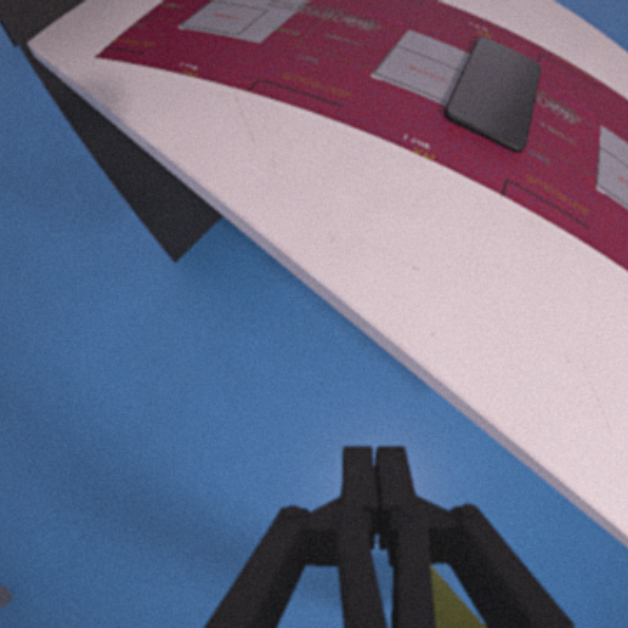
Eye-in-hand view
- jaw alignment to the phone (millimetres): right 122 / up 196
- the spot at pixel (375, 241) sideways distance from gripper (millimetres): right 9
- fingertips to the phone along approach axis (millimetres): 220
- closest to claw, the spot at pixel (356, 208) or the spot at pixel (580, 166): spot at pixel (356, 208)
